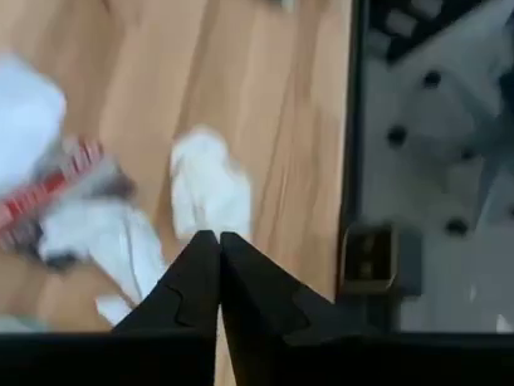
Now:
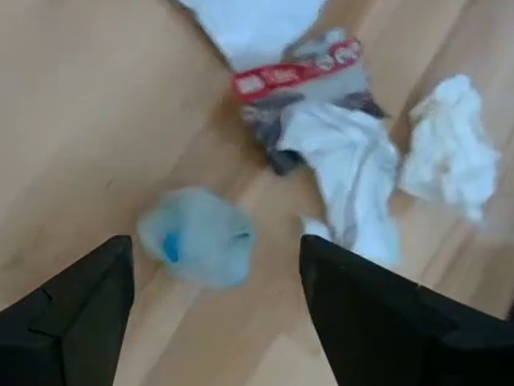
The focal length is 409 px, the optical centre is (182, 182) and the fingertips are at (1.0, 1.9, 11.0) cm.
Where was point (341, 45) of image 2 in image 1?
[78, 153]
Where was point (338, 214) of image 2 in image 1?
[128, 284]
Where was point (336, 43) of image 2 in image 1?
[73, 152]
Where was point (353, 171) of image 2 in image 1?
[125, 244]
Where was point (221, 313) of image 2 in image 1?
out of view
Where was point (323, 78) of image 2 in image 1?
[72, 184]
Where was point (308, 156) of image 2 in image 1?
[80, 249]
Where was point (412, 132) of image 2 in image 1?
[172, 188]
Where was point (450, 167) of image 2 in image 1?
[204, 208]
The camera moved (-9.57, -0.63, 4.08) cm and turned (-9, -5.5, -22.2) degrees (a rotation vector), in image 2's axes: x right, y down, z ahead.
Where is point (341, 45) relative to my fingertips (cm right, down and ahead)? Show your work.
Same point in image 1: (78, 153)
Lens distortion: small
With the camera's turn undone = (78, 153) rotated by (9, 5.5, 22.2) degrees = (147, 59)
Shift in x = 147 − 341 = -194 px
Pixels from centre = 147 − 182 = -35 px
Depth = (focal length × move right − pixels from centre × move ahead) ÷ shift = (409 × (-9.57) − (-35) × 4.08) ÷ (-194) = (-3914.13 − (-142.8)) ÷ (-194) = -3771.33 ÷ (-194) = 19.4 cm
Right of the camera = (x − centre x) × depth ÷ focal length = (341 − 182) × 19.4 ÷ 409 = 7.5 cm
Down from the camera = (y − centre y) × depth ÷ focal length = (45 − 182) × 19.4 ÷ 409 = -6.5 cm
From the fingertips = (right, down, depth) − fingertips = (7.5, -6.5, 19.4) − (1.0, 1.9, 11.0) = (6.5, -8.4, 8.4) cm
Is that point where the fingertips would close? no
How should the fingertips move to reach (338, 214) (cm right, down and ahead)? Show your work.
Same point in image 1: (128, 284)
Lens distortion: small
With the camera's turn undone = (128, 284) rotated by (9, 5.5, 22.2) degrees = (146, 199)
Shift in x = 146 − 338 = -192 px
Pixels from centre = 146 − 182 = -36 px
Depth = (focal length × move right − pixels from centre × move ahead) ÷ shift = (409 × (-9.57) − (-36) × 4.08) ÷ (-192) = (-3914.13 − (-146.88)) ÷ (-192) = -3767.25 ÷ (-192) = 19.6 cm
Right of the camera = (x − centre x) × depth ÷ focal length = (338 − 182) × 19.6 ÷ 409 = 7.5 cm
Down from the camera = (y − centre y) × depth ÷ focal length = (214 − 182) × 19.6 ÷ 409 = 1.5 cm
From the fingertips = (right, down, depth) − fingertips = (7.5, 1.5, 19.6) − (1.0, 1.9, 11.0) = (6.5, -0.4, 8.6) cm
Is that point where the fingertips would close? no
